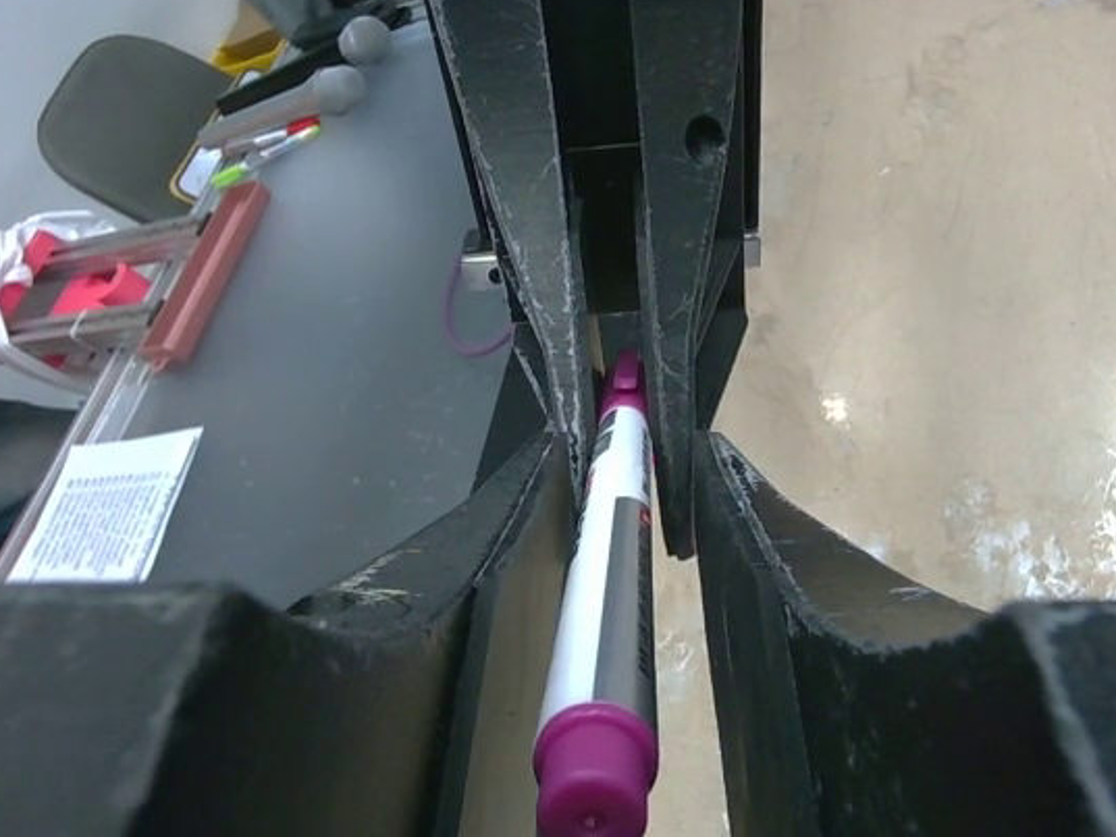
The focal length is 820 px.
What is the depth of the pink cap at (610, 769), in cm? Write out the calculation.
True size: about 1.1 cm
Edge pixels: (537, 769), (655, 769)
Size in pixels = 655 - 537 = 118 px
Depth = focal length * true size / size in pixels = 820 * 1.1 / 118 = 7.6 cm
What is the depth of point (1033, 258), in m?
0.46
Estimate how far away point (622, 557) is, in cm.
10.3
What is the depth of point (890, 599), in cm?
8.1
